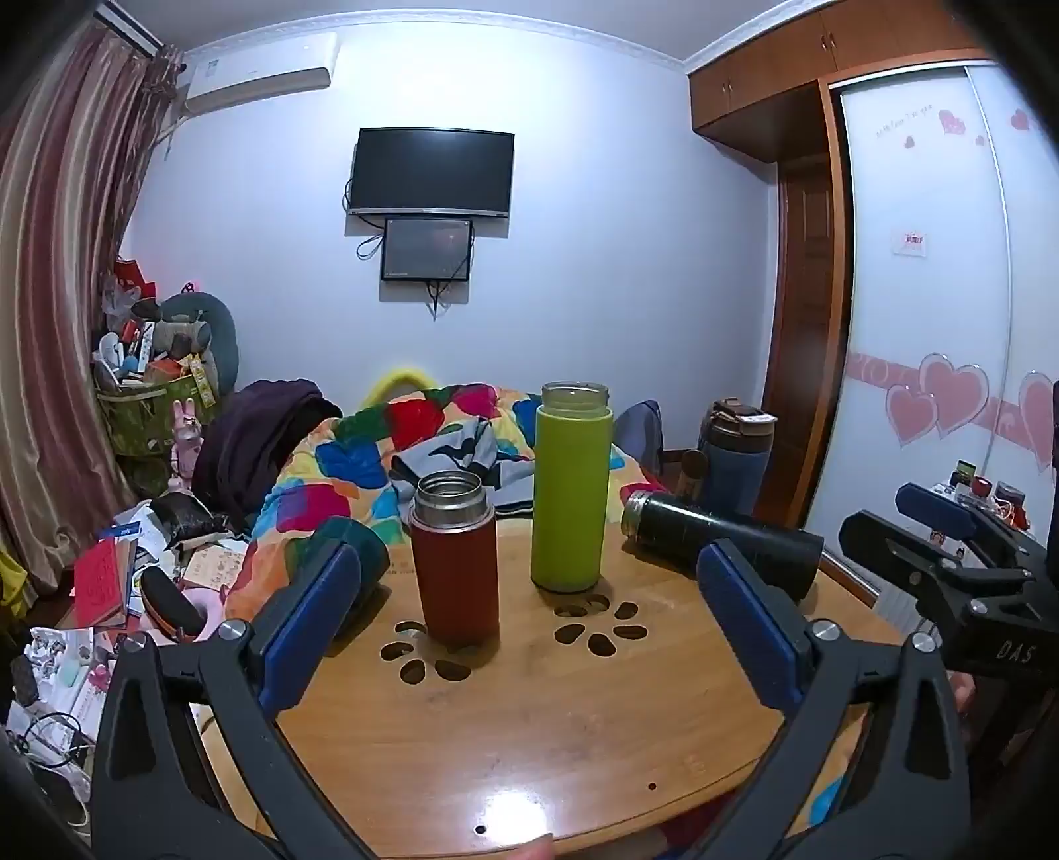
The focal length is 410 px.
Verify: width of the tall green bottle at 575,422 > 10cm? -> nope
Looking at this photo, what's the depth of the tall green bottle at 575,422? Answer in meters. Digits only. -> 0.302
